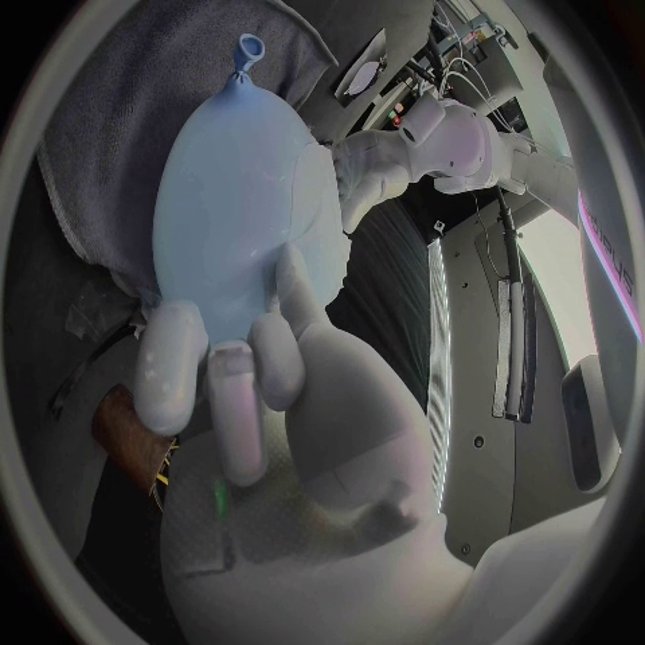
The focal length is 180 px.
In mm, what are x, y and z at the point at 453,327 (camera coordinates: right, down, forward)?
(1328, 37, 1473)

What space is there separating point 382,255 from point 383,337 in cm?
58.2

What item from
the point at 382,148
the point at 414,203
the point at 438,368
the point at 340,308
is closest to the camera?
the point at 382,148

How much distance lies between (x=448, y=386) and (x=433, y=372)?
0.188m

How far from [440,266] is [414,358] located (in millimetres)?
1196

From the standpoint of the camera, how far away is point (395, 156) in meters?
0.169

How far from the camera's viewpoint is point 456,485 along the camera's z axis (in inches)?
33.80

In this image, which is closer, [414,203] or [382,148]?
[382,148]

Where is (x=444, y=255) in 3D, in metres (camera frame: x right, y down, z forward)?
(1.629, -0.685, 1.933)

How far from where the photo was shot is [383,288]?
1325 millimetres

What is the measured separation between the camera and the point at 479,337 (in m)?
1.197

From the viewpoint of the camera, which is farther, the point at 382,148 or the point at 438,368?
the point at 438,368

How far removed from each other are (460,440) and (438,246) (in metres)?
1.963

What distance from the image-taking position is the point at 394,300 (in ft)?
4.507

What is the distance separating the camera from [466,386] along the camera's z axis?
1142 mm

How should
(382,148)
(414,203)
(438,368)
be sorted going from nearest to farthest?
(382,148) < (438,368) < (414,203)

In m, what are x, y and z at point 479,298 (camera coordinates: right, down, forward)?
(1.550, -0.180, 1.320)

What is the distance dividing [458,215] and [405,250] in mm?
1100

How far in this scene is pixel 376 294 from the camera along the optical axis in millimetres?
1256

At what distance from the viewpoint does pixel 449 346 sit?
1.433m

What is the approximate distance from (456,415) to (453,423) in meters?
0.056

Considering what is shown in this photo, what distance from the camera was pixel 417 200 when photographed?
6.527 ft
